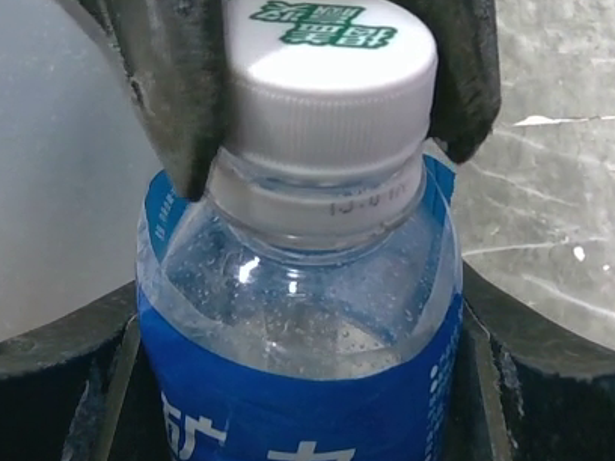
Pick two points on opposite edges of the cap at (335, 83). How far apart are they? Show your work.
Real size: about 2.2 cm
Opposite edges: (232, 81), (433, 85)
Size in pixels = sqrt((433 - 232)^2 + (85 - 81)^2) = 201 px
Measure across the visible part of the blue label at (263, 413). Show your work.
Real size: about 4.0 cm
Opposite edges: (165, 412), (444, 415)
Size in pixels = sqrt((444 - 165)^2 + (415 - 412)^2) = 279 px
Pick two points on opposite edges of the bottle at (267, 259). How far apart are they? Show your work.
Real size: about 5.0 cm
Opposite edges: (137, 259), (460, 259)
Size in pixels = 460 - 137 = 323 px
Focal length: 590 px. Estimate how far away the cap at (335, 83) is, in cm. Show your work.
Depth = focal length * real size / size in pixels = 590 * 2.2 / 201 = 6.5 cm
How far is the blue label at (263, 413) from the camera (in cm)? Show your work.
Depth = focal length * real size / size in pixels = 590 * 4.0 / 279 = 8.5 cm
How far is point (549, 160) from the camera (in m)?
0.349
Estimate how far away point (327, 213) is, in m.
0.068
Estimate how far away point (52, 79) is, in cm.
52.9
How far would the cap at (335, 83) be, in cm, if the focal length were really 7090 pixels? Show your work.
Depth = focal length * real size / size in pixels = 7090 * 2.2 / 201 = 77.6 cm
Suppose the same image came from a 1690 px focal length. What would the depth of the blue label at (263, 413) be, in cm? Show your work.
Depth = focal length * real size / size in pixels = 1690 * 4.0 / 279 = 24.2 cm
